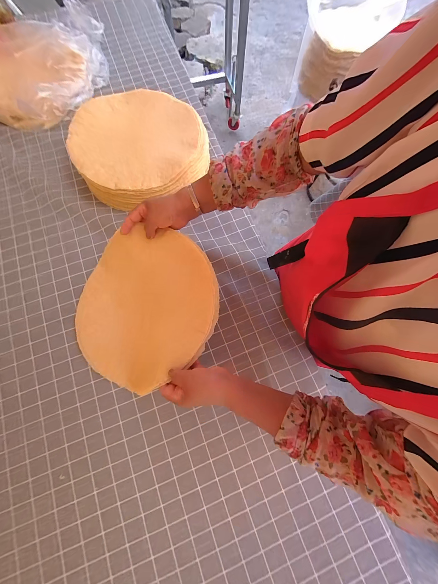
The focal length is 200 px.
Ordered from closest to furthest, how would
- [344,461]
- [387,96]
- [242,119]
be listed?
1. [387,96]
2. [344,461]
3. [242,119]

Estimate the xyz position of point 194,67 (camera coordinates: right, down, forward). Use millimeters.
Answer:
(-205, -1867, 1687)

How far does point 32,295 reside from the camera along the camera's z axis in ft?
1.728

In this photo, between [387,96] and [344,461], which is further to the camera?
[344,461]

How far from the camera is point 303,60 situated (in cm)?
105.6

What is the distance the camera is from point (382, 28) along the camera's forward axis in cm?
102.9

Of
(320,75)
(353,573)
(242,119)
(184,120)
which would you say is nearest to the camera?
(353,573)

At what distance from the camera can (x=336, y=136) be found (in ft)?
0.717

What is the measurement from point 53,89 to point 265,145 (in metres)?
0.781

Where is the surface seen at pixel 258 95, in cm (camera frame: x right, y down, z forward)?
(32.7, -160.7, 166.2)

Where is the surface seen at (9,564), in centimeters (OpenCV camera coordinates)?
(-40.1, 52.0, 38.8)

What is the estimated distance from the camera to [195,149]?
55.7 cm

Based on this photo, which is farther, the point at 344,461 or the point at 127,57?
the point at 127,57

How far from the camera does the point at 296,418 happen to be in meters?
0.282

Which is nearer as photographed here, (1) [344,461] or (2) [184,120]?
(1) [344,461]

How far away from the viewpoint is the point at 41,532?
0.402 metres

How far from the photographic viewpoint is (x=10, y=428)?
0.448 metres

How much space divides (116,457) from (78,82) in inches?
43.55

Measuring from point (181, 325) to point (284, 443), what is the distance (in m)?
0.249

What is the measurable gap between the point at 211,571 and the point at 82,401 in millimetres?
414

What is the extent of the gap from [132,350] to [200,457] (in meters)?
0.269

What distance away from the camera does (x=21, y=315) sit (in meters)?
0.512

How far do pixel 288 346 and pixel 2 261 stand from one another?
2.580ft
